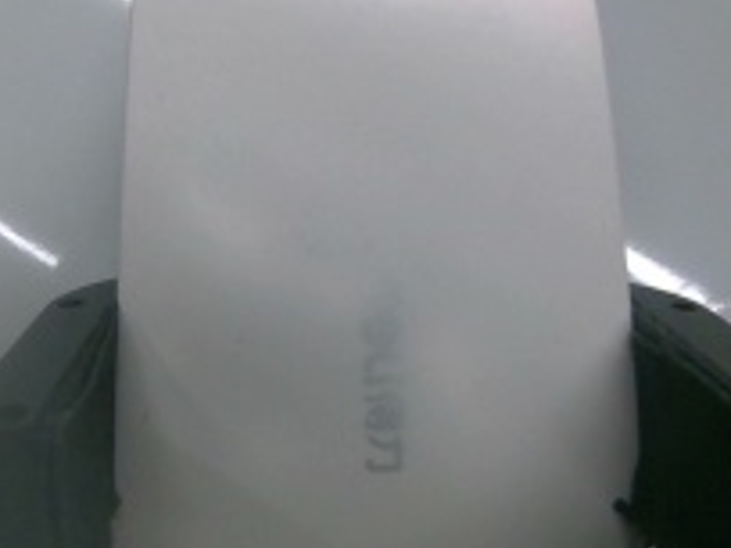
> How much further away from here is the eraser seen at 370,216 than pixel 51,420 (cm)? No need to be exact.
2 centimetres
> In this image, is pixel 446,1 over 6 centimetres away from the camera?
Yes
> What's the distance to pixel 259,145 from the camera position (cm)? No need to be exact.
9 centimetres
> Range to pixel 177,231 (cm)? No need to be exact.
9 centimetres
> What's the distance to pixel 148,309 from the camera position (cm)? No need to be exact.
8 centimetres
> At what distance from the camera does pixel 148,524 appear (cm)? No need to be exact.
8 centimetres
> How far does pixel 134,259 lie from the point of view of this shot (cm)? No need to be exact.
8 centimetres
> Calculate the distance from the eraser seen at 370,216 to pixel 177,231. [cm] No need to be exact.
2 centimetres
